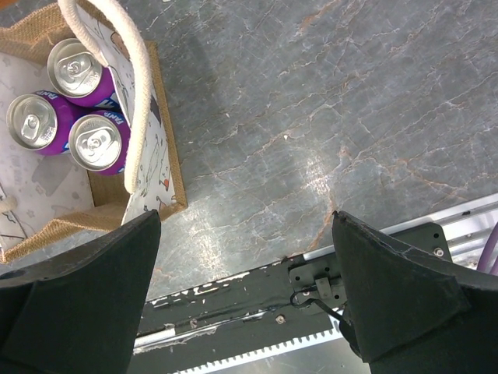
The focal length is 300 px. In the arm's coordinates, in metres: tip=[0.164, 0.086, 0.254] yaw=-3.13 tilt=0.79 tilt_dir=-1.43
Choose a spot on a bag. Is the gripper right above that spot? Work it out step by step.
Bag: pixel (35, 181)
Where the gripper would land: (270, 180)
Offset right in the picture ≈ -0.251 m
Offset up in the picture ≈ 0.004 m
Picture right, in the arm's axes = (cos(yaw), sin(yaw)) = (cos(-3.13), sin(-3.13)) = (-1.000, -0.012)
Picture up, in the arm's axes = (-sin(yaw), cos(yaw)) = (0.012, -1.000)
Move = offset right × picture right + offset up × picture up = -0.251 × (-1.000, -0.012) + 0.004 × (0.012, -1.000) = (0.251, -0.001) m
New position = tip + move = (0.164, 0.086) + (0.251, -0.001) = (0.415, 0.085) m
Length of the move = √(0.251² + (-0.001)²) = 0.251 m
Lined up (within 0.02 m)? 0.251 ≥ 0.02, so no
